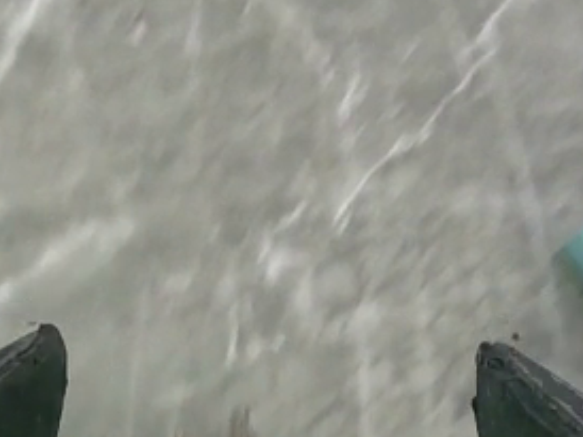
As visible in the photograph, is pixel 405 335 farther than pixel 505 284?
No

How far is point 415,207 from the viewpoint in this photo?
0.39 metres

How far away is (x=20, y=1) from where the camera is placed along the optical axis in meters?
0.36

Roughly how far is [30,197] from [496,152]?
0.25 meters

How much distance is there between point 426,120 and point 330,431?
0.20 metres

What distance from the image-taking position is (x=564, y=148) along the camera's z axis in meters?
0.47

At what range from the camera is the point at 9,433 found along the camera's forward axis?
0.399 ft

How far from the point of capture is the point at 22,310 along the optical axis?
27.3 centimetres

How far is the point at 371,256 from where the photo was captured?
1.171ft

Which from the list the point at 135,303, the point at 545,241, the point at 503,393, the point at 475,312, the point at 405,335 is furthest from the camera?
the point at 545,241

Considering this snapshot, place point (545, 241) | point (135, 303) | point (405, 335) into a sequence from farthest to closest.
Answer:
point (545, 241) > point (405, 335) > point (135, 303)

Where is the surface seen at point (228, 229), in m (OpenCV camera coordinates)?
(-0.025, 0.005, 0.332)

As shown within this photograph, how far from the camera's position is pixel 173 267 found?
309mm

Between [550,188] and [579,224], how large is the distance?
0.03m

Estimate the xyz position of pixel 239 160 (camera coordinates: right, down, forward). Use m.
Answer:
(-0.022, -0.024, 0.357)

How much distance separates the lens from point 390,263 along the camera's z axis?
0.36 metres

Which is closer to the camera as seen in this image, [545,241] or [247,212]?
[247,212]

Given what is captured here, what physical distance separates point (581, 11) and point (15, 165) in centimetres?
43.6

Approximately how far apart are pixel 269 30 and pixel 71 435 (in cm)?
23.7

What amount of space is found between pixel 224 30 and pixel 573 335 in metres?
0.22

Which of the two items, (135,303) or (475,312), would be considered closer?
(135,303)

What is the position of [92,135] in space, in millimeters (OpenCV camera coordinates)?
(-78, -32, 331)

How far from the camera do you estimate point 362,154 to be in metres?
0.39
